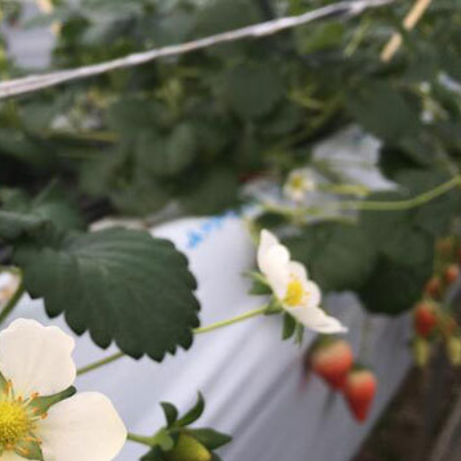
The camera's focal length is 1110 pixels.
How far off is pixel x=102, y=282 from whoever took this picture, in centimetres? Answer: 21.7 cm.
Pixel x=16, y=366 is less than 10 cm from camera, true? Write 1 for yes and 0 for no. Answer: 0
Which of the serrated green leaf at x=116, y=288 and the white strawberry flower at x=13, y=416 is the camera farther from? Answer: The serrated green leaf.
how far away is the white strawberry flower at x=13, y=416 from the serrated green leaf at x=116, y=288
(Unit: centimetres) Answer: 5.2 cm.
